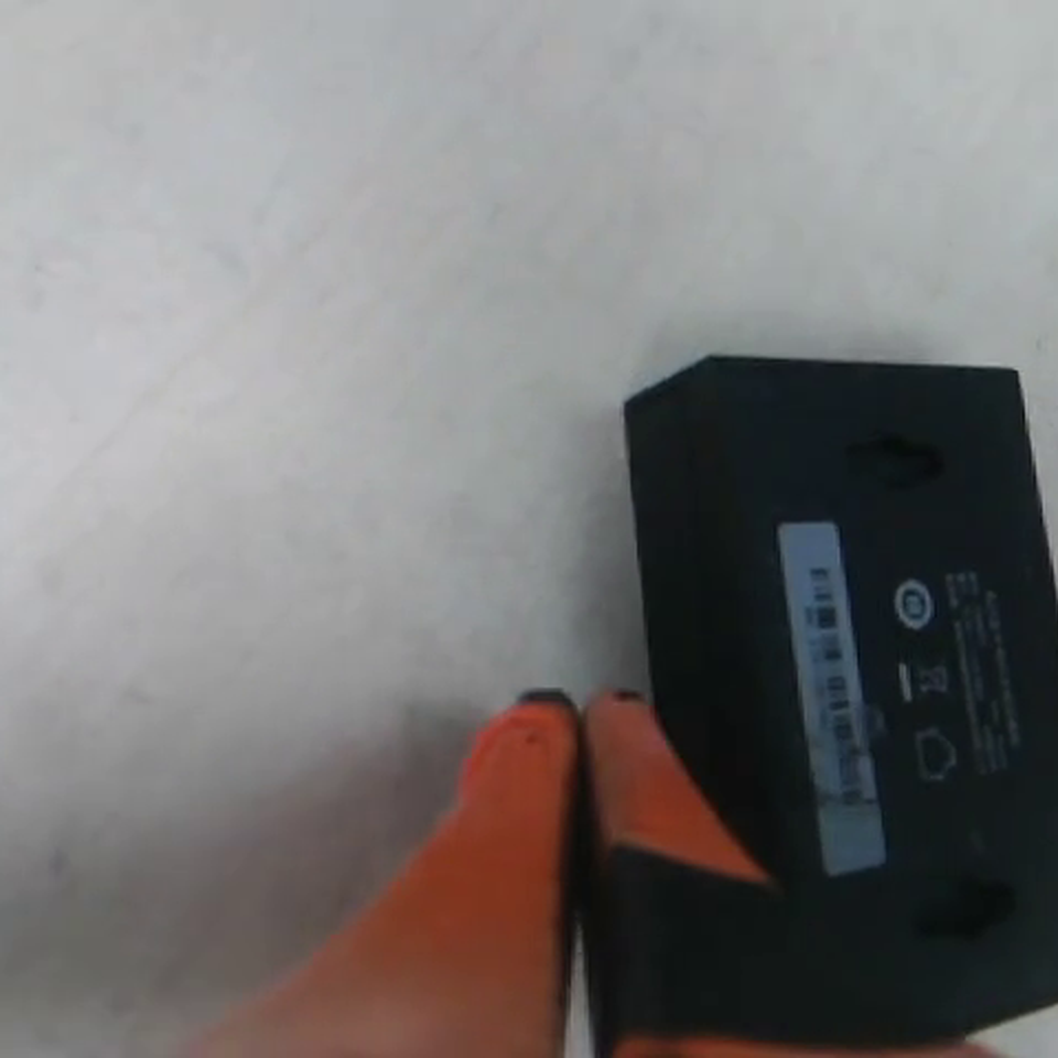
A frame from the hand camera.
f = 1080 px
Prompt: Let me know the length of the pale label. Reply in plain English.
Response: Physically, the pale label is about 3.7 centimetres in length.

